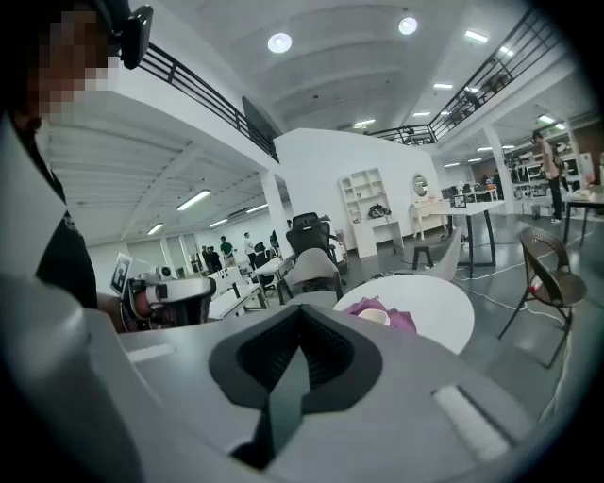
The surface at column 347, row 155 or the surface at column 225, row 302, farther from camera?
The surface at column 347, row 155.
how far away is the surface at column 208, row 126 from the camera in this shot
130 cm.
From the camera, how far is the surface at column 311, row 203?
357 cm.
